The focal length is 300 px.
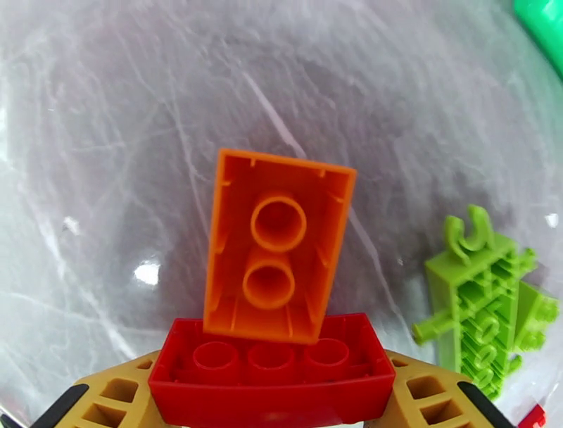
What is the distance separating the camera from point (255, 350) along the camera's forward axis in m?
0.072

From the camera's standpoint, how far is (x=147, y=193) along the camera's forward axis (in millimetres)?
88

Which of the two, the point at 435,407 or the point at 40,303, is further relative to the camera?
the point at 40,303

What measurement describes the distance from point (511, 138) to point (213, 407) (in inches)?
5.61

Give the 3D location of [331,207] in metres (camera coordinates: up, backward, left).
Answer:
(0.004, -0.072, -0.014)

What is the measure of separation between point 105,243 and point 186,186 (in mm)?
37

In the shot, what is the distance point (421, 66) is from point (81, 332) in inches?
6.70

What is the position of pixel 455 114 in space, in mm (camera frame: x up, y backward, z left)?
(39, -84, -66)

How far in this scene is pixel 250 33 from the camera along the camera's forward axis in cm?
7.7

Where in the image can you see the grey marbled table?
[105, 140]

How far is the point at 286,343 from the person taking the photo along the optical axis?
0.252 feet

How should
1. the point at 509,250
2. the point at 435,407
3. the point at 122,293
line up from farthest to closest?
the point at 122,293 → the point at 509,250 → the point at 435,407

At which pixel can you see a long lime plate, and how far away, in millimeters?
(485, 317), 81 millimeters

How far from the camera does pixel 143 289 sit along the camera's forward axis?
96 mm

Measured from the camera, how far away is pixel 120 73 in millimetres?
78

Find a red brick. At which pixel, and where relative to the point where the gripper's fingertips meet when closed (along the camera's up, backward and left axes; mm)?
[270,366], offset (11, 20, 3)

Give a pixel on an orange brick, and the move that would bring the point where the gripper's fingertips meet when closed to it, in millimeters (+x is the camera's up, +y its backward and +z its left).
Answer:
(277,253), offset (41, 17, 1)

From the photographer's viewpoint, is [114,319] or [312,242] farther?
[114,319]

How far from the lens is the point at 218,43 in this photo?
7.7cm

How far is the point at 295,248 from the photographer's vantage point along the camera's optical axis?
8.0 cm

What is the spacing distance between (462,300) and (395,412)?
0.047m
